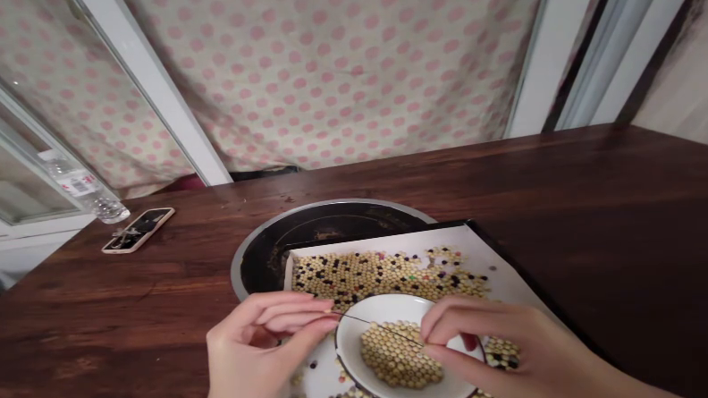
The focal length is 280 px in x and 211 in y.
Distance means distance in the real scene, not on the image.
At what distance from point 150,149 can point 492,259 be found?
0.76 m

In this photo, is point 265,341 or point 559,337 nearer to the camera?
point 559,337

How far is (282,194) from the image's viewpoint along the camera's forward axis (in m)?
0.59

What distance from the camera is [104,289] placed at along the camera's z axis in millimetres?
362

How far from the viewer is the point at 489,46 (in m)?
0.64

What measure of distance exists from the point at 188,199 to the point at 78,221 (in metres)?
0.66

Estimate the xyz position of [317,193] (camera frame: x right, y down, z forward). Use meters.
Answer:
(-0.077, -0.015, 0.571)

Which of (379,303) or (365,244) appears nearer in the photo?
(379,303)

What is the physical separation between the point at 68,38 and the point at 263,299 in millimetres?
759

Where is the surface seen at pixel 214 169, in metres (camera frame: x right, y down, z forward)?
(-0.344, -0.099, 0.650)

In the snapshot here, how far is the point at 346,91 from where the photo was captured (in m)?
0.64

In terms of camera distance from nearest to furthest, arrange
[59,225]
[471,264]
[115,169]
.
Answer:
[471,264] → [115,169] → [59,225]

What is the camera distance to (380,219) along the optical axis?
0.47m

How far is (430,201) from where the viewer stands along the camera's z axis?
493 millimetres

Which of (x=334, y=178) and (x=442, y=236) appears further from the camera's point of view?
(x=334, y=178)

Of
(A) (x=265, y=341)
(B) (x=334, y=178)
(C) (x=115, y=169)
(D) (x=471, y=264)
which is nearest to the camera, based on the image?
(A) (x=265, y=341)

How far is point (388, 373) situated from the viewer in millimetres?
231

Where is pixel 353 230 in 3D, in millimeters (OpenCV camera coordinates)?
(-4, 65, 442)

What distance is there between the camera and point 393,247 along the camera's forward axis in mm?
394

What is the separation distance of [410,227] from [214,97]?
0.55m

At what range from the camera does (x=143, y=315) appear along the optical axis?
31.6 centimetres

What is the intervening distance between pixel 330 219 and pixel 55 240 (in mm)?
1120

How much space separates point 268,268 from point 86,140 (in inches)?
27.50
